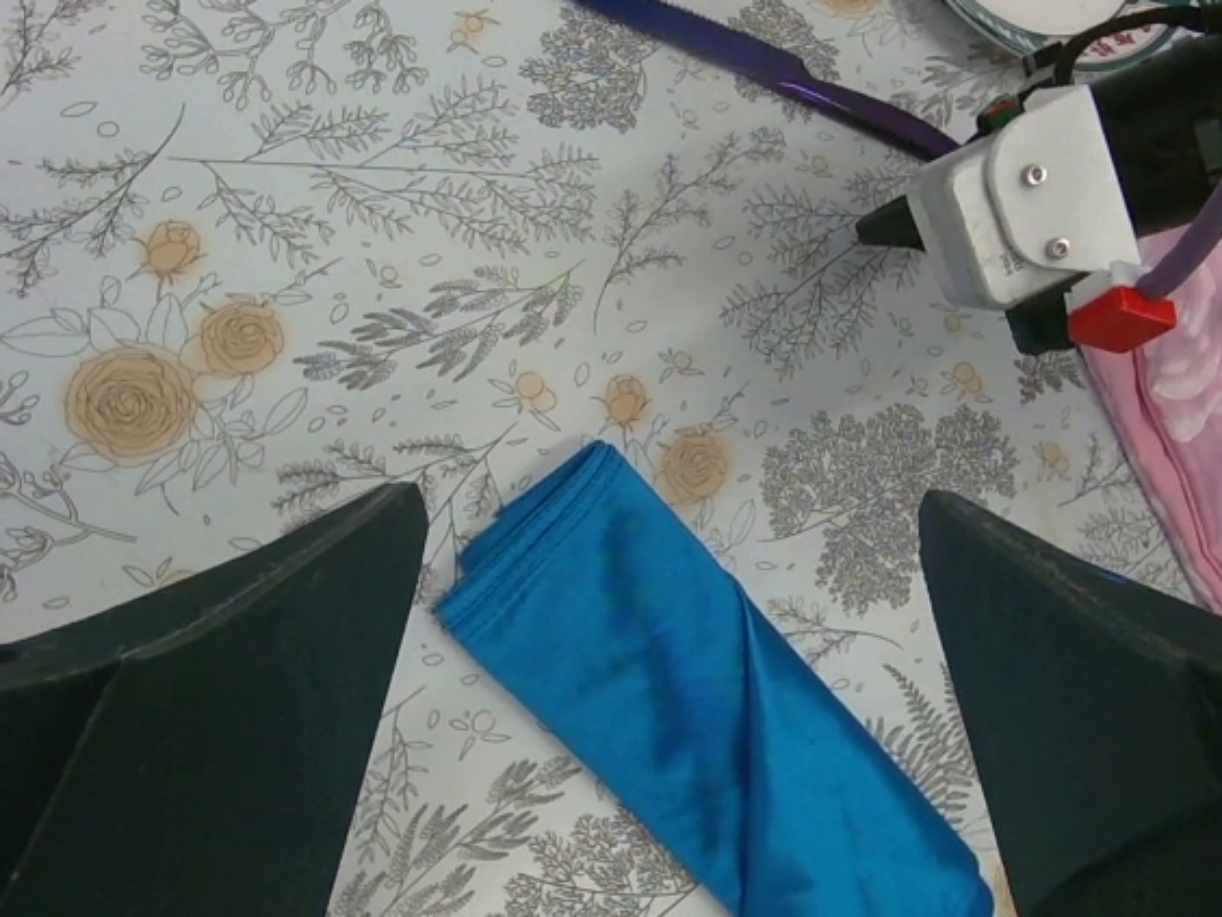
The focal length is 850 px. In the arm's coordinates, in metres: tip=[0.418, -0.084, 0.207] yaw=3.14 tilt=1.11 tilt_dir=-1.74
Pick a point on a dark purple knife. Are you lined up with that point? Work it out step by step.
Dark purple knife: pixel (677, 27)
Spot straight below the gripper: (526, 544)
Offset right in the picture ≈ 0.060 m
Offset up in the picture ≈ 0.228 m
Picture right, in the arm's axes = (cos(yaw), sin(yaw)) = (cos(3.14), sin(3.14)) = (-1.000, 0.002)
Picture up, in the arm's axes = (-sin(yaw), cos(yaw)) = (-0.002, -1.000)
Move = offset right × picture right + offset up × picture up = 0.060 × (-1.000, 0.002) + 0.228 × (-0.002, -1.000) = (-0.060, -0.228) m
Target = tip + move = (0.418, -0.084) + (-0.060, -0.228) = (0.358, -0.312) m
Distance to move = √((-0.060)² + (-0.228)²) = 0.236 m
Lined up (within 0.02 m)? 0.236 ≥ 0.02, so no
